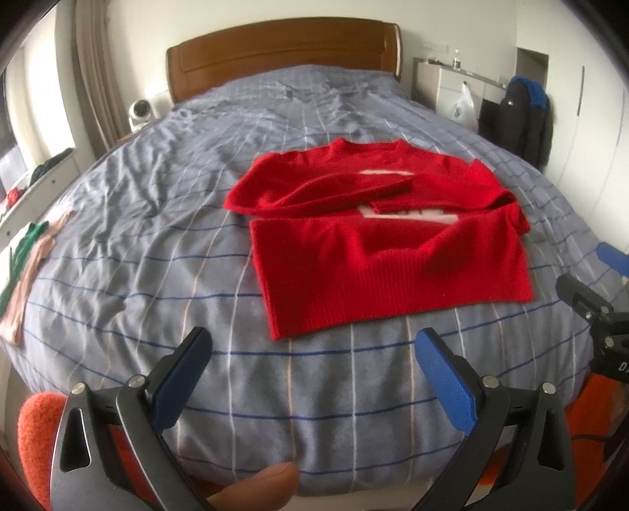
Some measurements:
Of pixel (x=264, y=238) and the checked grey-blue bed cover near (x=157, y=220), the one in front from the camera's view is pixel (x=264, y=238).
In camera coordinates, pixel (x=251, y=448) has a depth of 0.122 m.
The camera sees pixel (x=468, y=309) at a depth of 0.169 m.
